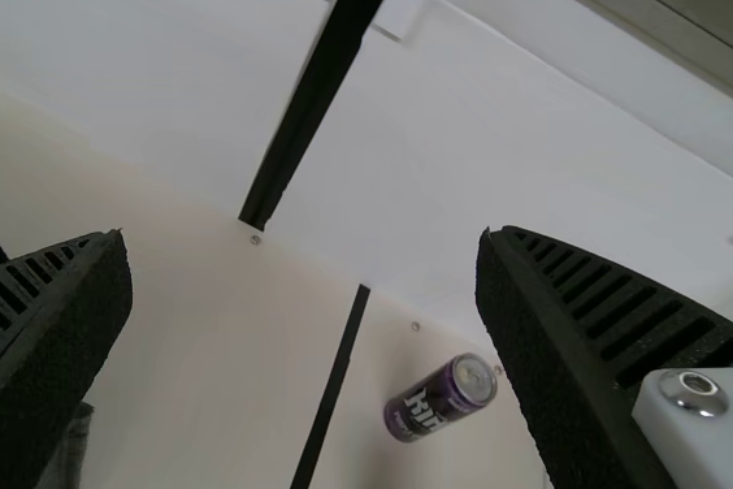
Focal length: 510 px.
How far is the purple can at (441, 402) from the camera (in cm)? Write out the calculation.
Real span: about 5.1 cm
Endpoints: (428, 376), (451, 421)
Apparent span = sqrt((451 - 428)^2 + (421 - 376)^2) = 51 px
Depth = focal length * real span / apparent span = 510 * 5.1 / 51 = 51.0 cm
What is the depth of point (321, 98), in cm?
53.7
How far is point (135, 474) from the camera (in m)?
0.487
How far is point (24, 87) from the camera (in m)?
0.658
